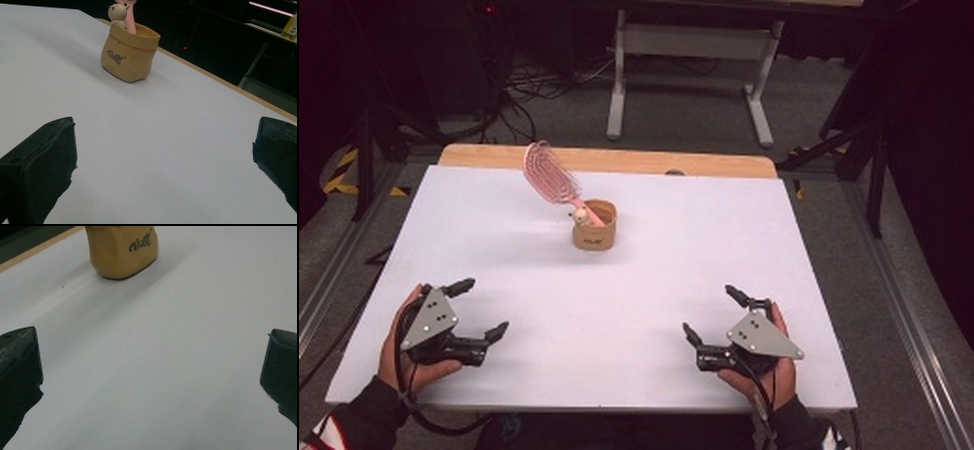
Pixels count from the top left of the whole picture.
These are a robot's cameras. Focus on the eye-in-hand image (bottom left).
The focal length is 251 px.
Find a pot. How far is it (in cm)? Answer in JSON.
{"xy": [120, 242], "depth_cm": 26.1}
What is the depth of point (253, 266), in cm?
25.9
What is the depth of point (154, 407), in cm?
16.3
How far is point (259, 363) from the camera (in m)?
0.17
